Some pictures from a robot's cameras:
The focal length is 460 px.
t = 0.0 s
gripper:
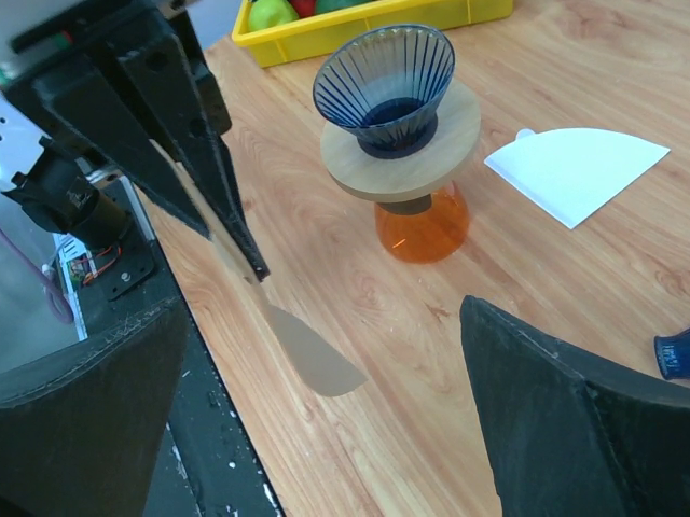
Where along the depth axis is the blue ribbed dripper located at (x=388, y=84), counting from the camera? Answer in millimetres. 341 millimetres.
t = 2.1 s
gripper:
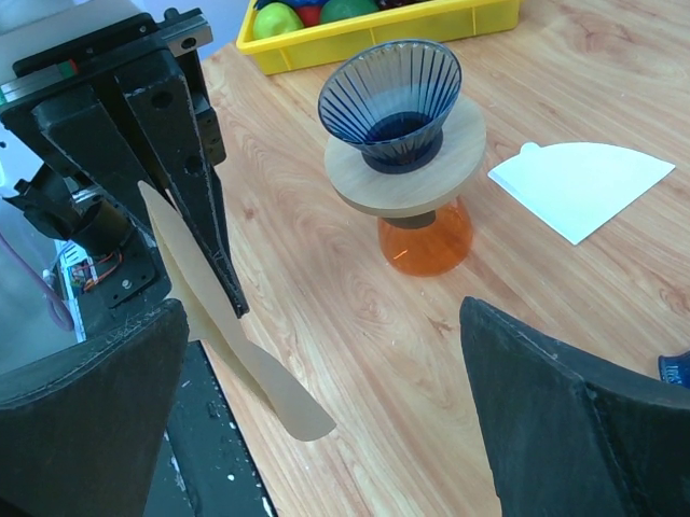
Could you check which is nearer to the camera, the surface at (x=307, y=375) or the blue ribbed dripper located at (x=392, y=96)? The blue ribbed dripper located at (x=392, y=96).
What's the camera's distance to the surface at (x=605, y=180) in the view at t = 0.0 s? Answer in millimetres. 430 millimetres.
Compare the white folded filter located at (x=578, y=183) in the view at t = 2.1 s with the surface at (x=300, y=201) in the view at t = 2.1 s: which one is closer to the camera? The white folded filter located at (x=578, y=183) in the view at t = 2.1 s.
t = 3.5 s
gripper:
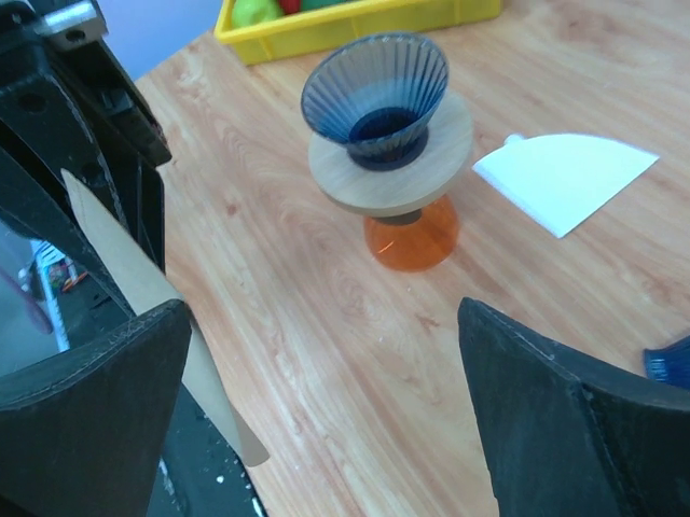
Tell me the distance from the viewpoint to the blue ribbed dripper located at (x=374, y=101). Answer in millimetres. 339 millimetres.
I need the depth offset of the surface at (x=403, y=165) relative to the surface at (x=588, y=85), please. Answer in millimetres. -163 millimetres.
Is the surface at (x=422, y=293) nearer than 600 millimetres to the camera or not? Yes.
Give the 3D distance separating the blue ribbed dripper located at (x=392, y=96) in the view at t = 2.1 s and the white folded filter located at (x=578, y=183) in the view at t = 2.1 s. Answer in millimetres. 218 millimetres.
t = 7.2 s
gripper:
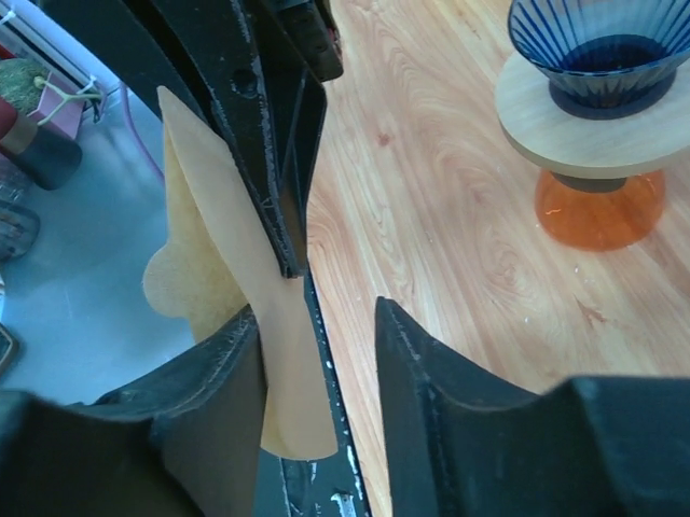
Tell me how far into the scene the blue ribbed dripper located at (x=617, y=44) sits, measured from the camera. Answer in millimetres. 255 millimetres.
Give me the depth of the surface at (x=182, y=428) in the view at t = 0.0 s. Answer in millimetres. 427 millimetres.
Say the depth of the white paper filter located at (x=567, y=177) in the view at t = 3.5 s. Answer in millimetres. 441 millimetres.
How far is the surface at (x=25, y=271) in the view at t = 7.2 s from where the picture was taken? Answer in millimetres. 656 millimetres.
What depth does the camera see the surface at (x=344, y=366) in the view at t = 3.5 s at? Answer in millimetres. 413 millimetres.
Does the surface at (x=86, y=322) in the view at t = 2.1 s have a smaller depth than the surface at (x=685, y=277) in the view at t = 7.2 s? No.
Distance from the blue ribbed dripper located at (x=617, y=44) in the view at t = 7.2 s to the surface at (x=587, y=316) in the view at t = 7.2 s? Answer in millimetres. 184 millimetres.
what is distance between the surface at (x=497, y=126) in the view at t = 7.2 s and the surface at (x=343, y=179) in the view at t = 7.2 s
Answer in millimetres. 159 millimetres.
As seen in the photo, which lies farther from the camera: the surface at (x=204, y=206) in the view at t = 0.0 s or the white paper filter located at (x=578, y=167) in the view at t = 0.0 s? The white paper filter located at (x=578, y=167) in the view at t = 0.0 s.
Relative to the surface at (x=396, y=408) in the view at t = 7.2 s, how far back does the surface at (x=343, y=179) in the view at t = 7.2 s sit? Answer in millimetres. 390 millimetres.
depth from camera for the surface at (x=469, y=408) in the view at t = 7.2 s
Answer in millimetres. 61 millimetres.
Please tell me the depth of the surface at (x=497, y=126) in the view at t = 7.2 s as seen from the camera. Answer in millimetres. 444 millimetres.
